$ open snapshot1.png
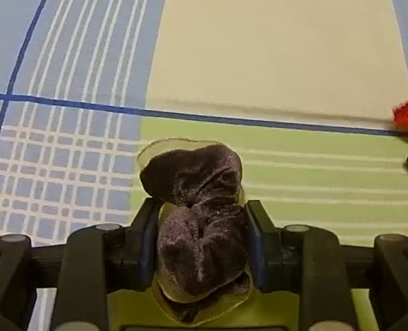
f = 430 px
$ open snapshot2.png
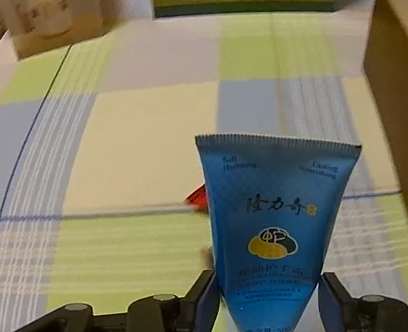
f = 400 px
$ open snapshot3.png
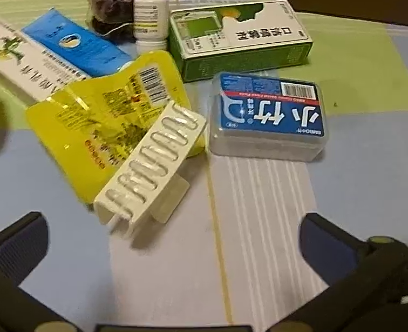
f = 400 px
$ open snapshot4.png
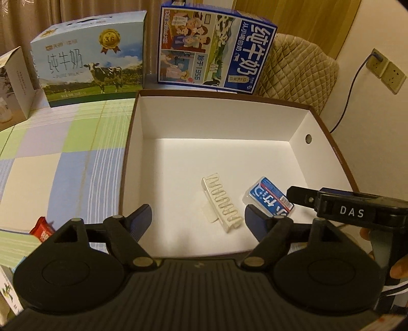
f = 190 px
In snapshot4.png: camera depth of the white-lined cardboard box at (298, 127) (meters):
0.387
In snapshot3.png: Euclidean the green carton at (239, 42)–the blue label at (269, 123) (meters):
0.076
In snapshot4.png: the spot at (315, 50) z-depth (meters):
0.486
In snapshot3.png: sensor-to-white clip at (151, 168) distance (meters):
0.233
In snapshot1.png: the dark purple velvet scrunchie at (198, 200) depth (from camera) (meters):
0.145
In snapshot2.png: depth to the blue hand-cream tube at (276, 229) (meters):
0.133
